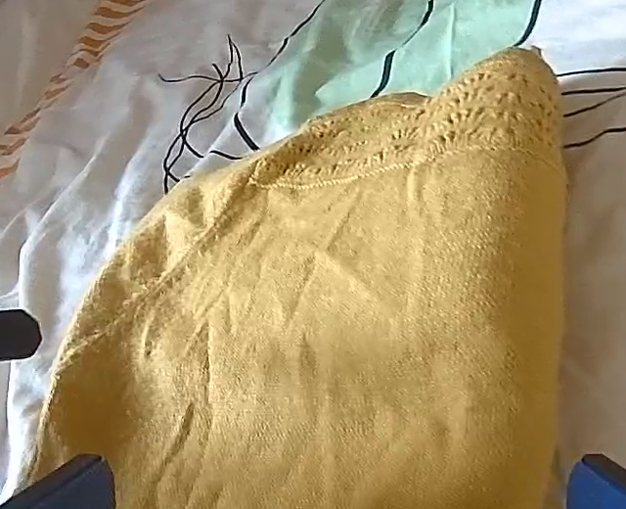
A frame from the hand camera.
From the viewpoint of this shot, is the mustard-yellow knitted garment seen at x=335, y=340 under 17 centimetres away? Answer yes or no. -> No.
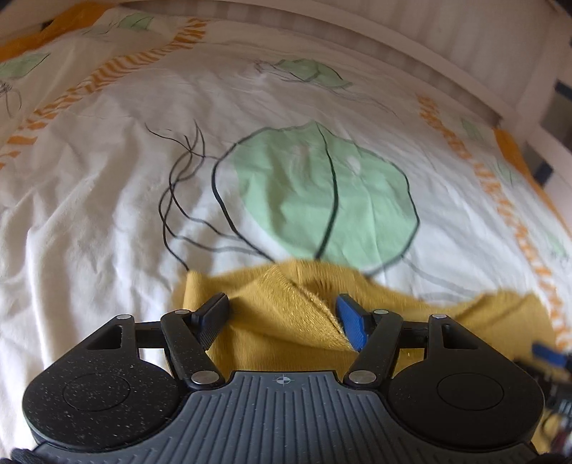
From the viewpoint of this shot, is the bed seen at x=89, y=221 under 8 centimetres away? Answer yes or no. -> No.
